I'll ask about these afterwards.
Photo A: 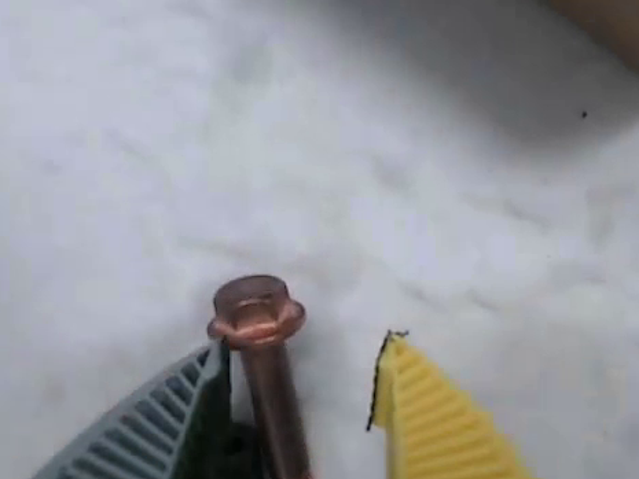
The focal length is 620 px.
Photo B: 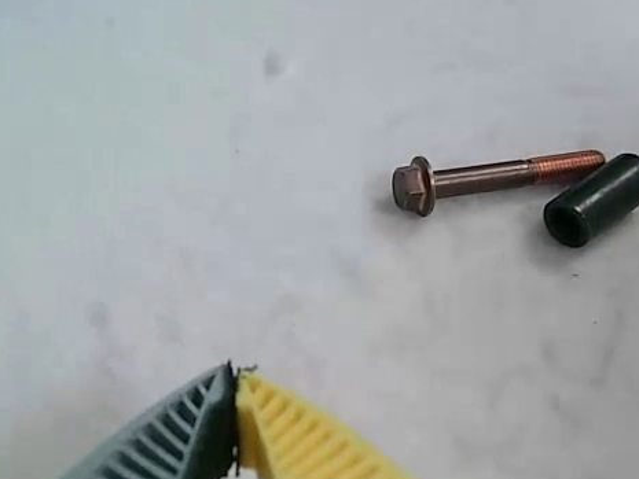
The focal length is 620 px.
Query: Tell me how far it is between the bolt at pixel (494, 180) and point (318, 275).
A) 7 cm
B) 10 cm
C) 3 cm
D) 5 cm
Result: A)
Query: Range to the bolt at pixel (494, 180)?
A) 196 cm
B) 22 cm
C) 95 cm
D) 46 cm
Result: B)
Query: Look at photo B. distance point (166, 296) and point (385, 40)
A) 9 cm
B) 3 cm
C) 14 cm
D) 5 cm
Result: C)
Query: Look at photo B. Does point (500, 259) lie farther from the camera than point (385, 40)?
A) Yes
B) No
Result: B)
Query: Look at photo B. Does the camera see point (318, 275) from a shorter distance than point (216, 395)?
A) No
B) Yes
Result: A)
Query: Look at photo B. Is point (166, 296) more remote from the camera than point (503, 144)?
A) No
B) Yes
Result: A)
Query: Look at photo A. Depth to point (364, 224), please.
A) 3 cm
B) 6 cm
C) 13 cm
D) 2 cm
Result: C)
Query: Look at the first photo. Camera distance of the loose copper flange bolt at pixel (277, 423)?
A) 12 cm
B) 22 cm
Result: A)
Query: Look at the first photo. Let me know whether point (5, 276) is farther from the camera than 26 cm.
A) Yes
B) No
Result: B)
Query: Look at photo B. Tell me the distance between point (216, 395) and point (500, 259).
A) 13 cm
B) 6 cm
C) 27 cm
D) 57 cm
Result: A)
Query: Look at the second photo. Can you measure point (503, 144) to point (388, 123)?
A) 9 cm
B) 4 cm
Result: B)
